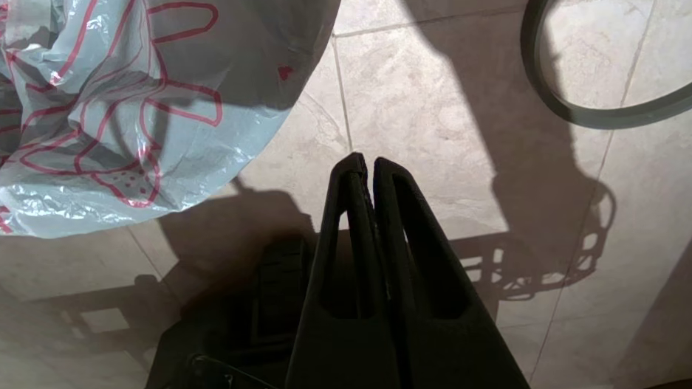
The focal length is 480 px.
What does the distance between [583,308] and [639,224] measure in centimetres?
21.4

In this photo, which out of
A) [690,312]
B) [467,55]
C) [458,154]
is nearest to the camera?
[467,55]

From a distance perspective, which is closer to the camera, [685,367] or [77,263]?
[77,263]

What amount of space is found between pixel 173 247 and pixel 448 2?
467 millimetres

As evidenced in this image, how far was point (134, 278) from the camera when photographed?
695mm

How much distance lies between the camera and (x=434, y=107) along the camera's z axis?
1.694ft

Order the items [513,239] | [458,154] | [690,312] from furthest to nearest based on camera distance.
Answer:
[690,312] → [513,239] → [458,154]

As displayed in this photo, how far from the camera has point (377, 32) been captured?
452mm

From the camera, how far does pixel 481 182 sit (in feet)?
1.98

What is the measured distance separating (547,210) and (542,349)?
1.332ft

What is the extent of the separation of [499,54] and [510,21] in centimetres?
3.6

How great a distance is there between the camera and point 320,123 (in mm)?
523

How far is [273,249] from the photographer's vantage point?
2.051 ft

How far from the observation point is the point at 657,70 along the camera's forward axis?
1.645 ft

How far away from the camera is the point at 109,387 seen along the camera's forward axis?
3.045ft

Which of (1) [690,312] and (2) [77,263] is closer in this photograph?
(2) [77,263]

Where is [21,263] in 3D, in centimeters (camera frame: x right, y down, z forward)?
(-45.5, 9.6, 65.6)

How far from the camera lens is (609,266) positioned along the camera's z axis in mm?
750

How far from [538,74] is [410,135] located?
0.15m

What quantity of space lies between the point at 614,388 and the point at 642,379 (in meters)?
0.06

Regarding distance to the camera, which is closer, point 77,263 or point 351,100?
point 351,100

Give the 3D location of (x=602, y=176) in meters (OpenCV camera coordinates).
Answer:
(0.324, -0.022, 0.608)

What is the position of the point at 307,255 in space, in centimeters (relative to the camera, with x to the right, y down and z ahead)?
(-5.1, 8.1, 63.4)
